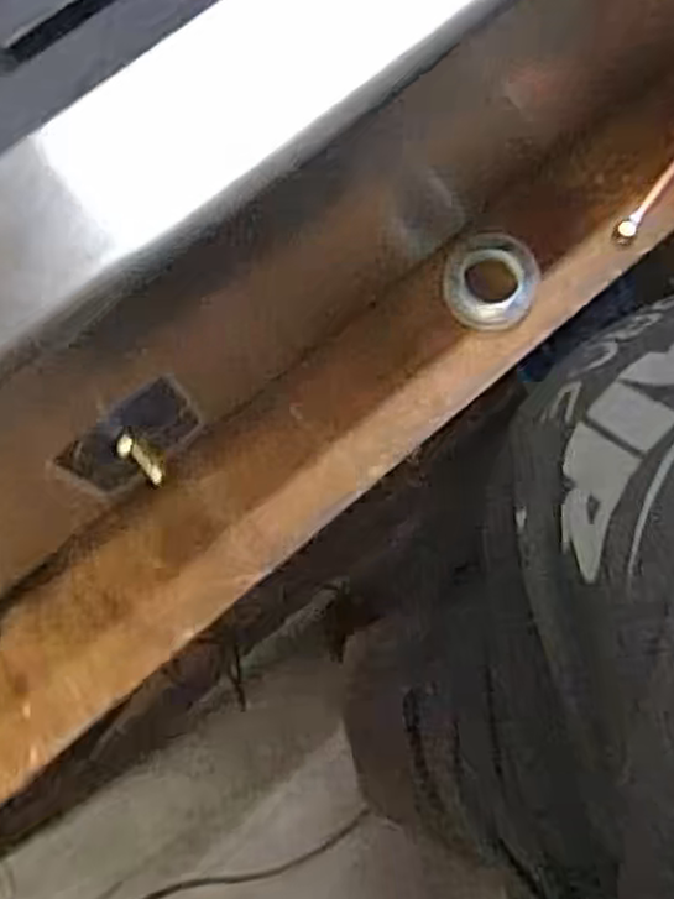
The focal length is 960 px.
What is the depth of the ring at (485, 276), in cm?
65.6
